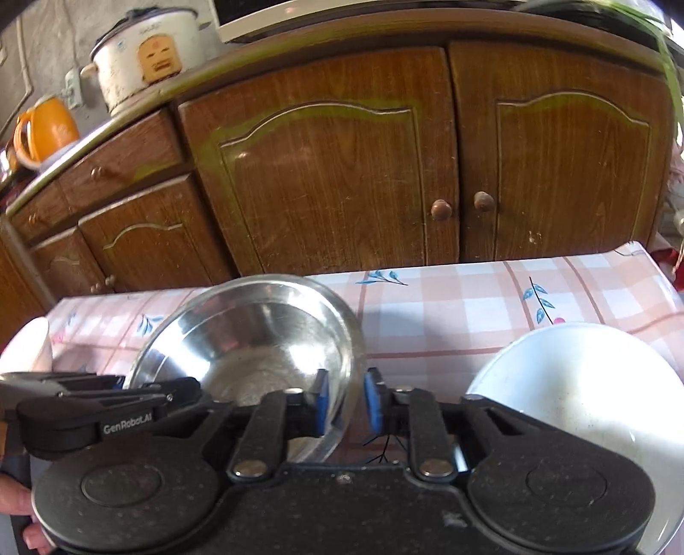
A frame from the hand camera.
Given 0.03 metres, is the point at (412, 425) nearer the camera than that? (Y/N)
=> N.
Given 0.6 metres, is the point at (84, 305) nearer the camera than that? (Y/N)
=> Y.
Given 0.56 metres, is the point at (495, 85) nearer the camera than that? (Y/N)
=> Y.
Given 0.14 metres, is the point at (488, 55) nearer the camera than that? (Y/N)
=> N.
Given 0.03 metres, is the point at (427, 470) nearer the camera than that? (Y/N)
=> N.
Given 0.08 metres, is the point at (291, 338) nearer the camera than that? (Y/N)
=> N.
